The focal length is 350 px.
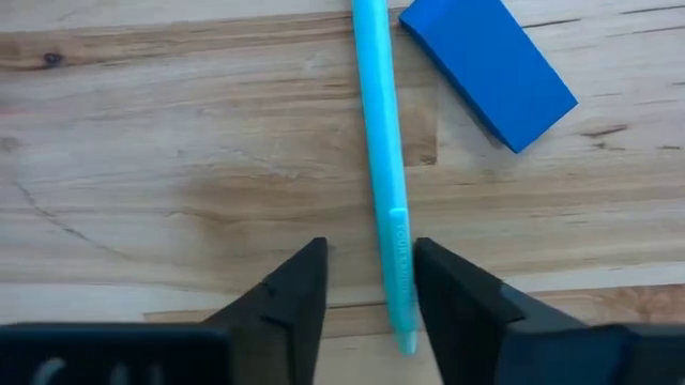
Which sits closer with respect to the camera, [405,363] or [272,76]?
[272,76]

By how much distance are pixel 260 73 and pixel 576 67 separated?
87 millimetres

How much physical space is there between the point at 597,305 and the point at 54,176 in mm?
175

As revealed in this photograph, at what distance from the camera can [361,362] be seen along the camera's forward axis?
0.118m

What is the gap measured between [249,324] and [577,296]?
105 mm

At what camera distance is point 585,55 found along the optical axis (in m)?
0.093

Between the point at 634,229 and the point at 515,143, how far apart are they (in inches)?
1.96

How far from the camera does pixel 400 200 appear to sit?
0.098m

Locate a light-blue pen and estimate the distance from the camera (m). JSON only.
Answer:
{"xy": [382, 170], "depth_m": 0.096}

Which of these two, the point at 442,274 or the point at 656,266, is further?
the point at 656,266

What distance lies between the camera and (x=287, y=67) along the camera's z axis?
0.095m

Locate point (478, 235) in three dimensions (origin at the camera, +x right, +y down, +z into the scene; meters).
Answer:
(0.041, 0.012, 0.106)

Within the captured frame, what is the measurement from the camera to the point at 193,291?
0.112 metres

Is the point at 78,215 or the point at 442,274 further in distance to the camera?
the point at 78,215

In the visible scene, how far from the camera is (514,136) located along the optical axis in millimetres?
93

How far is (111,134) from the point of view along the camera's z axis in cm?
10.0

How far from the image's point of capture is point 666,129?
97 mm

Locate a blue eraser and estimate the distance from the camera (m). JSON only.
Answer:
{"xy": [487, 65], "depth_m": 0.090}

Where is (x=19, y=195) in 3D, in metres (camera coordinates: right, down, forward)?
(-0.100, 0.000, 0.105)
